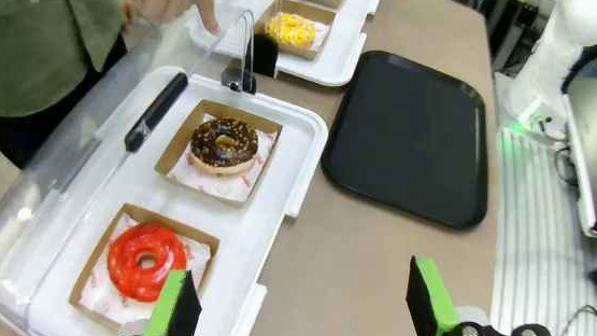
1. Starting at the middle of the photo, does the path to the red donut located at 146,240 head towards or away from the right border?
away from
2. If the image centre were the origin and the x-axis pointed right, would the red donut located at 146,240's x value be negative or positive?
negative
